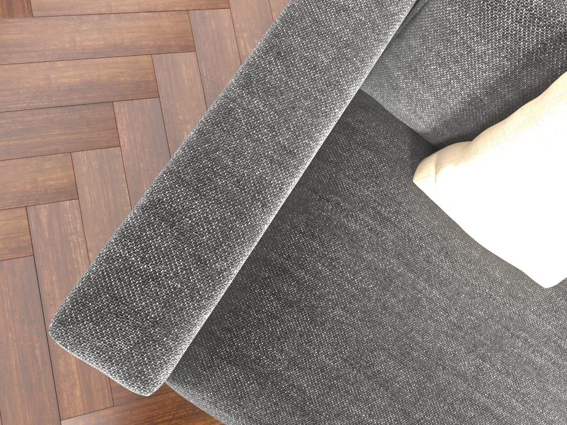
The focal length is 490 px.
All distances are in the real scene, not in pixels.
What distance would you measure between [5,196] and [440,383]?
1.22 metres

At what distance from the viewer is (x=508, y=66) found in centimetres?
99

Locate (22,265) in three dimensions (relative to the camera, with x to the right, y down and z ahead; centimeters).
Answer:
(-70, 11, 131)

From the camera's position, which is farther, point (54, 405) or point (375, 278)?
point (54, 405)

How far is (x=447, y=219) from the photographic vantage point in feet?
4.05

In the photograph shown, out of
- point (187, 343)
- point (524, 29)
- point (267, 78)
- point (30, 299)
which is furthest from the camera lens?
point (30, 299)

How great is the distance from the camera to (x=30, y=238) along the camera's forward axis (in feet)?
4.34

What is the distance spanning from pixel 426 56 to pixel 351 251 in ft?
1.51

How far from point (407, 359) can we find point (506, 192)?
0.44 meters

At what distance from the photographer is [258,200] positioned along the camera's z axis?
2.73 feet

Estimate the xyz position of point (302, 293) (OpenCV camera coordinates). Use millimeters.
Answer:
(43, 157, 1103)

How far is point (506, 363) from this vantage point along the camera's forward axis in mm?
1218

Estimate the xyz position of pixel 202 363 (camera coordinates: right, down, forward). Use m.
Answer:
(-0.17, 0.30, 1.04)

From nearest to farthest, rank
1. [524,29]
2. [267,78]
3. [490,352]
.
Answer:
[267,78] → [524,29] → [490,352]

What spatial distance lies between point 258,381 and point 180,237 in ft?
1.42

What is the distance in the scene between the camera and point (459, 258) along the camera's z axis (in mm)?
1226

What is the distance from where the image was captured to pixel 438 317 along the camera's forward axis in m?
1.18

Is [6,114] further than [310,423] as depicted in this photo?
Yes

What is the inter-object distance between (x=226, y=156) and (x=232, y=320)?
1.34 ft

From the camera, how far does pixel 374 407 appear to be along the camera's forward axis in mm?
1110

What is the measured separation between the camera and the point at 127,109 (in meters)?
1.43

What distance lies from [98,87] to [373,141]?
2.65 feet
